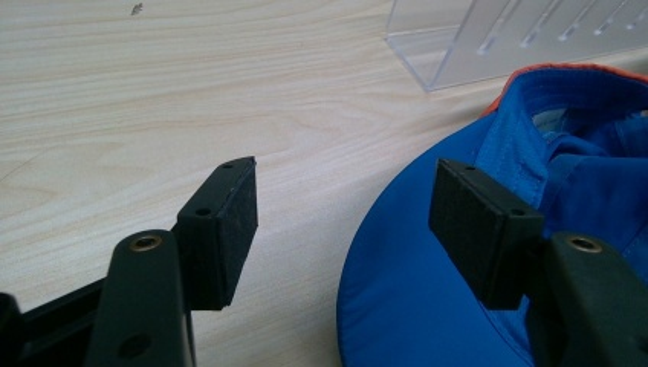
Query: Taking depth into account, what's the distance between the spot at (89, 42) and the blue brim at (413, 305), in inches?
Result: The blue brim at (413, 305) lies at a distance from the spot at (89, 42) of about 9.7 in.
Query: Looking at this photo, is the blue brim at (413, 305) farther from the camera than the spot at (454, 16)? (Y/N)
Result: N
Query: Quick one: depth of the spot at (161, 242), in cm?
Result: From where the picture was taken, the spot at (161, 242) is about 6.9 cm away.
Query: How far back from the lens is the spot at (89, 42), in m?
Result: The spot at (89, 42) appears at a camera distance of 0.212 m.
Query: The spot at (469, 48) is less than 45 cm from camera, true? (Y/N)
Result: Y
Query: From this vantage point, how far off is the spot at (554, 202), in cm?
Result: Measured from the camera, the spot at (554, 202) is 15.8 cm away.
